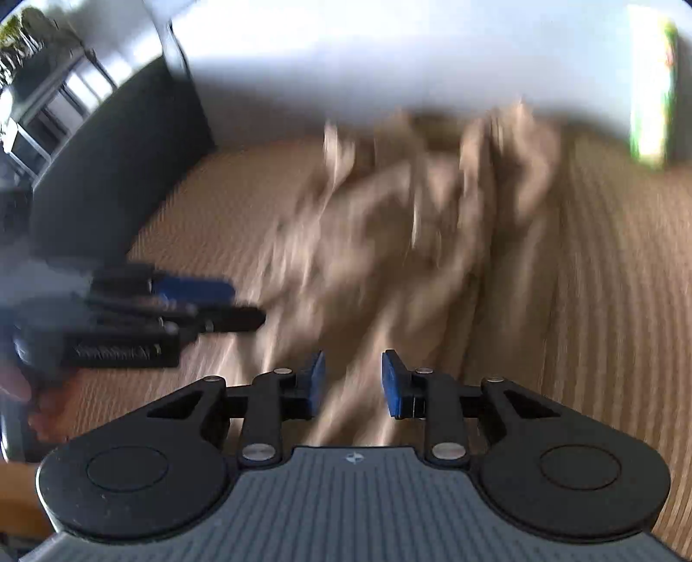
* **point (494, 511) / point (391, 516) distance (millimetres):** 18
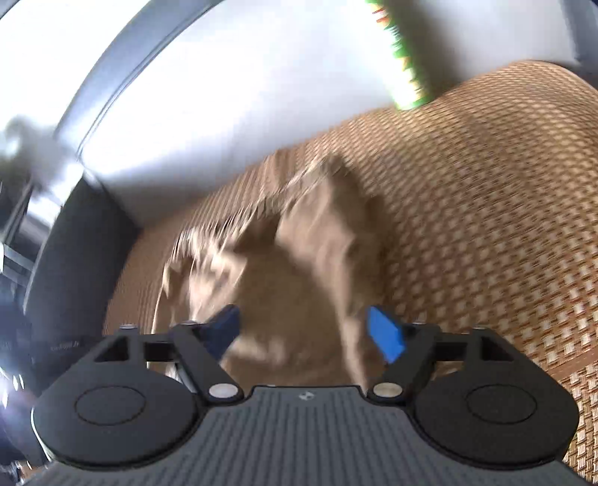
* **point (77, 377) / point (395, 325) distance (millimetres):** 109
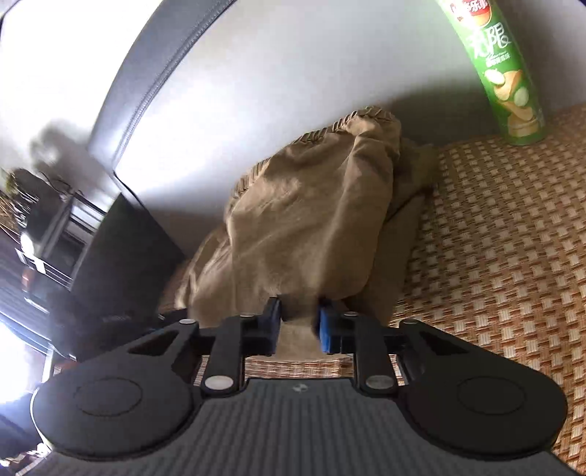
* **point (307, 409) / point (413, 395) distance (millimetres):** 24
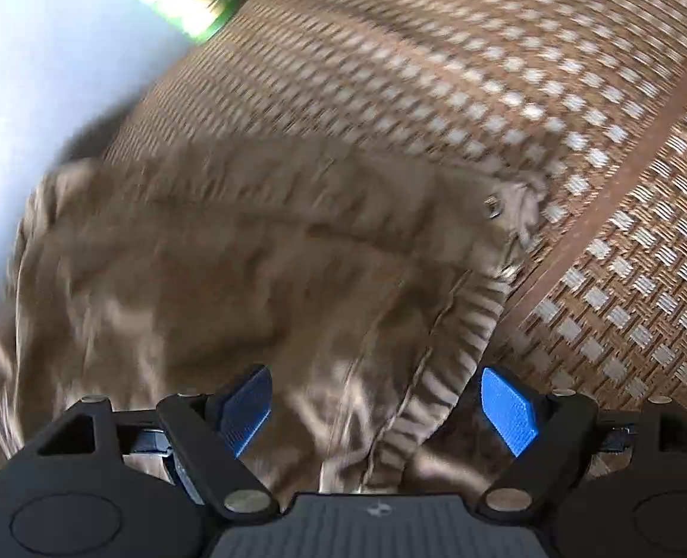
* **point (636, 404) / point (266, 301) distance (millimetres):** 188
